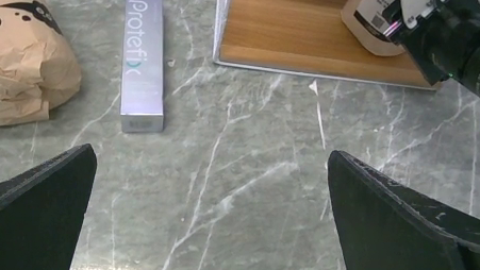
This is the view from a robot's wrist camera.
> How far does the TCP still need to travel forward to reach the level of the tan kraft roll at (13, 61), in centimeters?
~17.0 cm
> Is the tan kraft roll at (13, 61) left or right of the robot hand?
left
